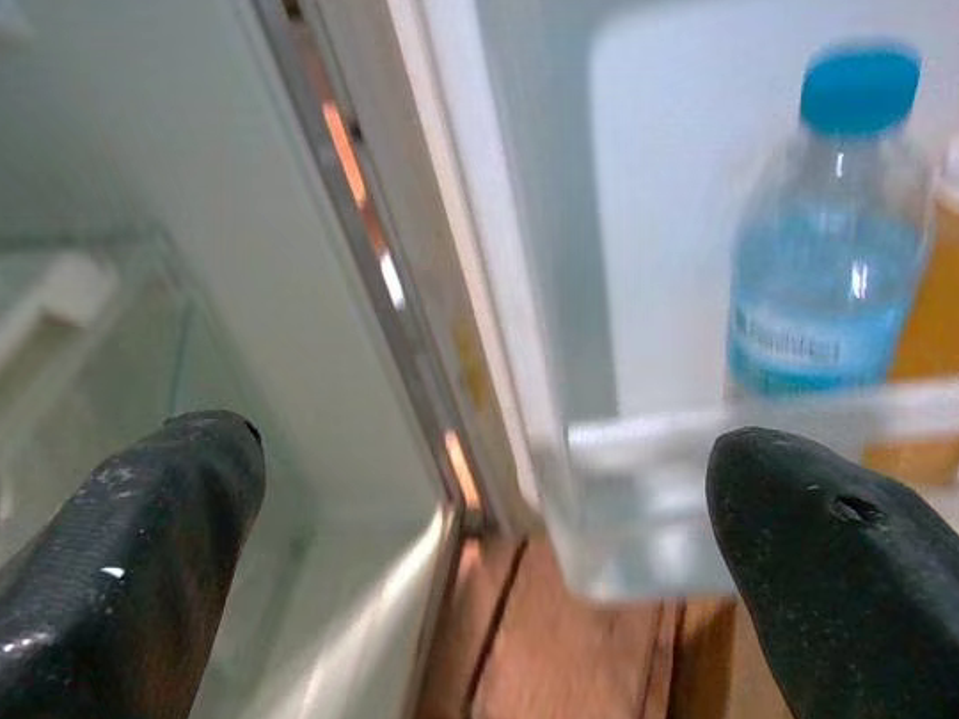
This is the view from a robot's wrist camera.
In reality, the larger of the blue cap at pixel (860,87) and the bottle is the bottle.
Toward the bottle, the blue cap at pixel (860,87) must move in the image in this vertical direction: down.
In order to be centred horizontally, the blue cap at pixel (860,87) would have to be shifted to the left.
